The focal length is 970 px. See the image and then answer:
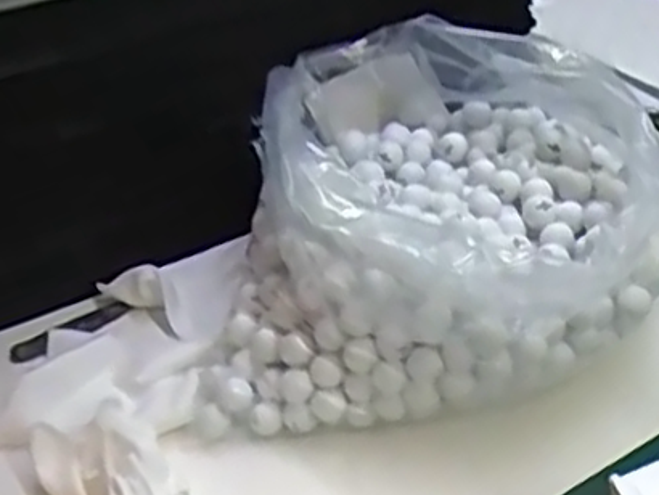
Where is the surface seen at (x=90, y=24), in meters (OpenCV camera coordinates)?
(-0.111, -0.104, 0.499)

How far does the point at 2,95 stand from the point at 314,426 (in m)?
0.217

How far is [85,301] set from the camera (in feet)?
1.852

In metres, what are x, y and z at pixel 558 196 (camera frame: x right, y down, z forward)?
(0.116, -0.026, 0.483)

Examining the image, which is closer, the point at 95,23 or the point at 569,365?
the point at 569,365

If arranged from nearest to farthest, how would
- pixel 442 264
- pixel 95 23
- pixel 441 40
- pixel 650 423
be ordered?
pixel 442 264, pixel 650 423, pixel 95 23, pixel 441 40

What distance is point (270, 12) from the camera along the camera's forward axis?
55.1cm

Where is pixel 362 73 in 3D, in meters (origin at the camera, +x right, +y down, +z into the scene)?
(0.021, -0.101, 0.587)

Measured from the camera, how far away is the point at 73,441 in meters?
0.448

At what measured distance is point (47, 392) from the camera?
0.491 metres

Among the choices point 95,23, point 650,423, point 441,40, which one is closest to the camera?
point 650,423

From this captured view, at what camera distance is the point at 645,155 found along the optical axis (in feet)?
1.347

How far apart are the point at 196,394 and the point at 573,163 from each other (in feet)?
0.731

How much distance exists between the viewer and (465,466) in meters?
0.427

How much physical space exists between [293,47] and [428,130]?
0.089m

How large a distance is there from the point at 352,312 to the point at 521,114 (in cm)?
18.8

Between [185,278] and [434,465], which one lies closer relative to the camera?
[434,465]

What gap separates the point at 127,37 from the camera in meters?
0.515

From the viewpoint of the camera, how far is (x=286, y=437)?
461 mm

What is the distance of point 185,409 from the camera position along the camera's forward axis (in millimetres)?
469

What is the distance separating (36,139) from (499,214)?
9.46 inches

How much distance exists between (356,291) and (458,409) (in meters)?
0.077

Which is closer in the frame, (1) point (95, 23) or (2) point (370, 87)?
(1) point (95, 23)
